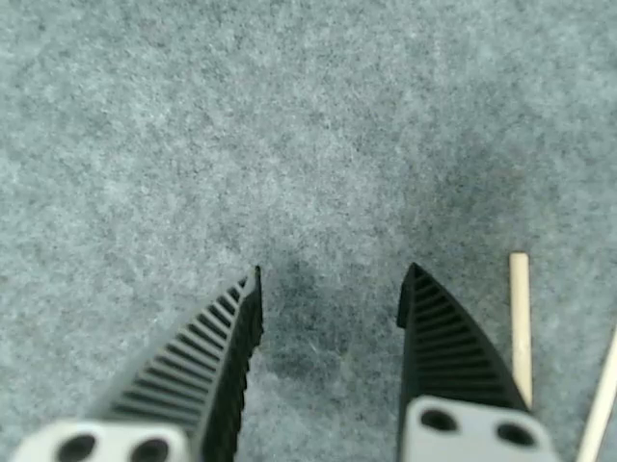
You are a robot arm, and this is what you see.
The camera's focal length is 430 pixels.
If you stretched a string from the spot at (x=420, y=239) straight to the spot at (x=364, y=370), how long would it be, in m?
0.049 meters.
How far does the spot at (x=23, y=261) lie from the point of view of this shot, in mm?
134 millimeters.
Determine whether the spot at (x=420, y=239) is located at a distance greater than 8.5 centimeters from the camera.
Yes.
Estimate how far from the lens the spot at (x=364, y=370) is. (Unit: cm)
15.0 centimeters.
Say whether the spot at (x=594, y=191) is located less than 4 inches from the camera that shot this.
No.
